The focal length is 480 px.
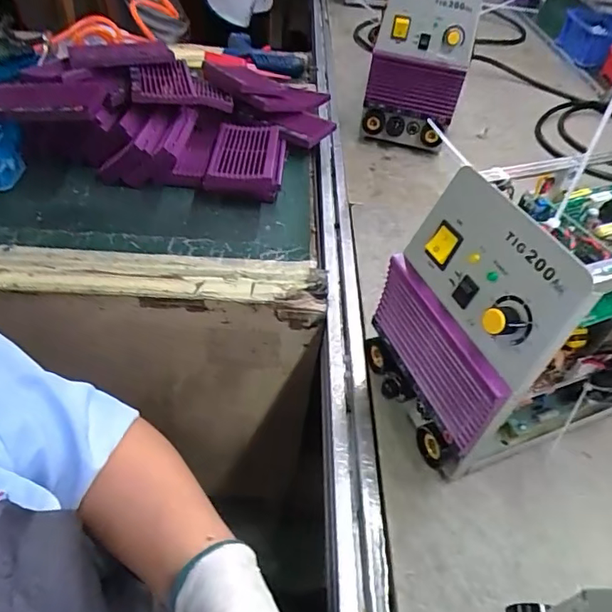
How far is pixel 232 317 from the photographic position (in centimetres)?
57.2

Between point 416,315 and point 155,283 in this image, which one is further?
point 155,283

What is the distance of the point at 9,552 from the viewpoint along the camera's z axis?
0.231 m

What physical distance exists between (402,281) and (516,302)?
0.343 ft

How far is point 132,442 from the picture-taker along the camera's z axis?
0.356 meters

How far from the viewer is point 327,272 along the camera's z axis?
60.8 cm

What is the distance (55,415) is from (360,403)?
287mm

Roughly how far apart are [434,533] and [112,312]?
0.411 metres

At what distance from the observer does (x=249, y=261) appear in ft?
1.973

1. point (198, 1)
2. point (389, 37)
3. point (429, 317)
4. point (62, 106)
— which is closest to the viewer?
point (429, 317)

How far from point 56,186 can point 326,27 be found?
36.63 inches

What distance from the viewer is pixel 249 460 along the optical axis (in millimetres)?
905

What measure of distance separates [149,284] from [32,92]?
1.060ft

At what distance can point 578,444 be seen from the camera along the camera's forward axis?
0.474 metres

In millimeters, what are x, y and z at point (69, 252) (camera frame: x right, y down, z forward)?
(-284, -64, 580)

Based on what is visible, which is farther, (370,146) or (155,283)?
(370,146)

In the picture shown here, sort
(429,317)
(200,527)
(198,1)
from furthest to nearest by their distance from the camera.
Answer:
(198,1)
(429,317)
(200,527)

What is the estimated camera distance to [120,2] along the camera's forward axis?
196.3 centimetres

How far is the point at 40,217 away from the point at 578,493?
2.223 feet

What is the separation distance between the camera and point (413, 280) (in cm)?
39.6

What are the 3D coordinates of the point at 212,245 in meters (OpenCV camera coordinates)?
(-0.118, -0.076, 0.611)

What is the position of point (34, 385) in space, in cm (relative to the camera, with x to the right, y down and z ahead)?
(-16.6, 4.9, 29.7)
